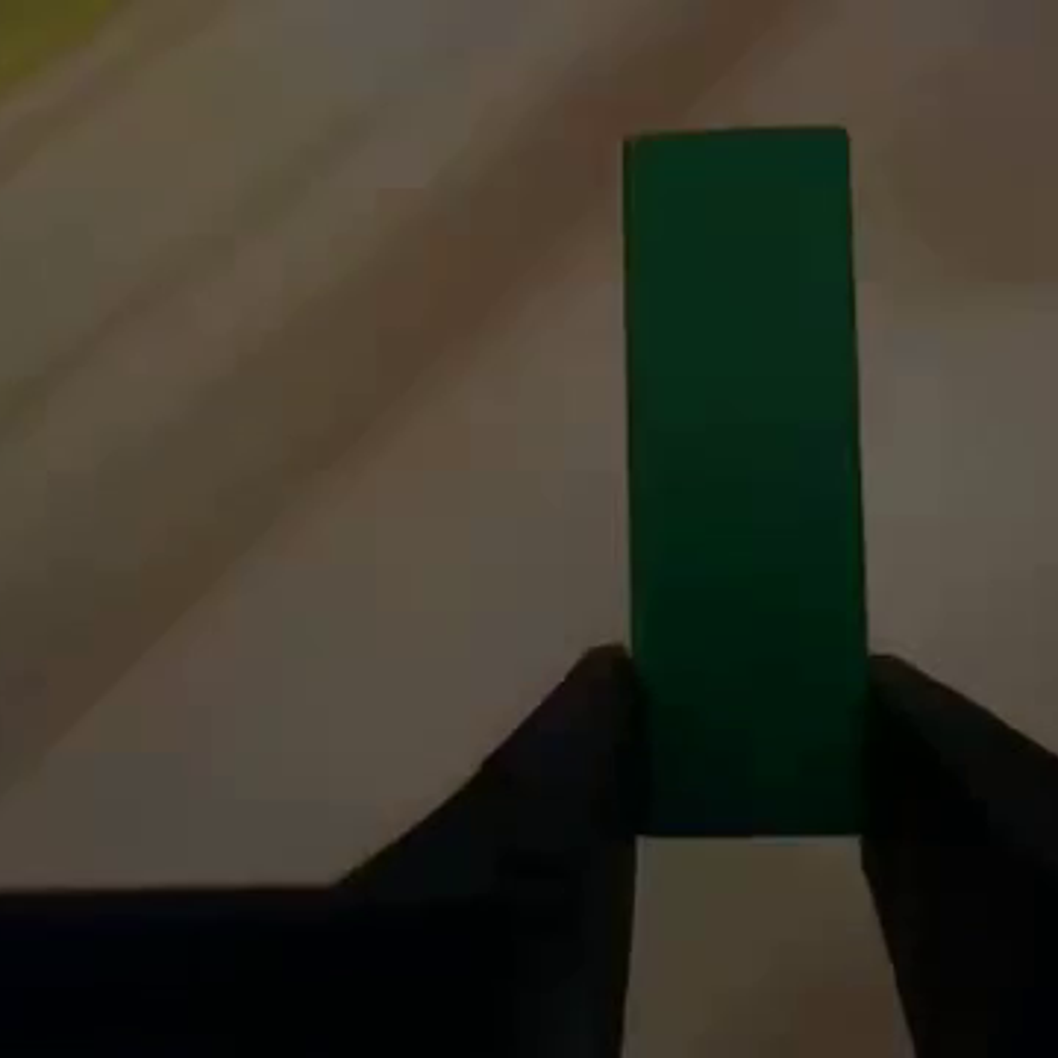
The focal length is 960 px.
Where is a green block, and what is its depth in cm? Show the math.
Position in the image: (739, 260)
Edges: (738, 133), (753, 833)
Span in pixels = √((753 - 738)² + (833 - 133)²) = 700 px
Real span ≈ 7.3 cm
Distance from the camera = focal length · real span / span in pixels = 960 · 7.3 / 700 = 10.0 cm
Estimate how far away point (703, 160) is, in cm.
10.1
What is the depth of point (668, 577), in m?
0.10
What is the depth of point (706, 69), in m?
0.18
